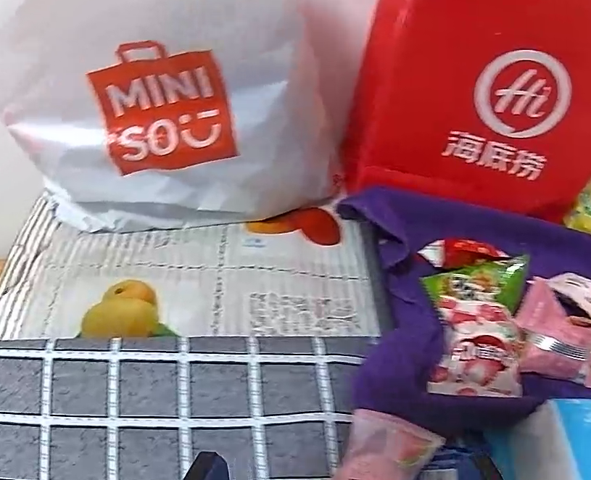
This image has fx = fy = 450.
What depth would a depth sensor at the camera report for the spot at (93, 456) (m)? Return JSON. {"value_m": 0.205}
What is the distance between the camera and the spot at (62, 167) (m)? Return JSON. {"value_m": 0.295}
Need depth of the spot at (415, 16) from the camera. I need it in m. Return JSON. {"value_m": 0.283}
For this image, is the camera closer to the spot at (296, 223) or not, when compared with the spot at (548, 383)? Return JSON. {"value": false}
Tell me if the spot at (267, 15) is beyond 0.5 m from the camera. Return JSON. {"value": false}
